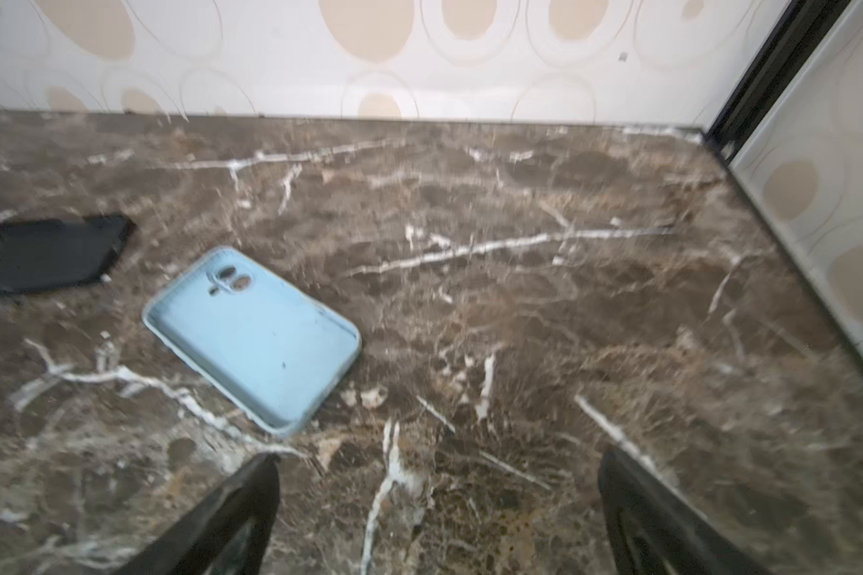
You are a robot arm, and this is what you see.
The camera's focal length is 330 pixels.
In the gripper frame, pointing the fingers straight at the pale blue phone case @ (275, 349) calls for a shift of 10.6 centimeters left and 4.8 centimeters down.
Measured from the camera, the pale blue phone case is 21.7 centimeters away.
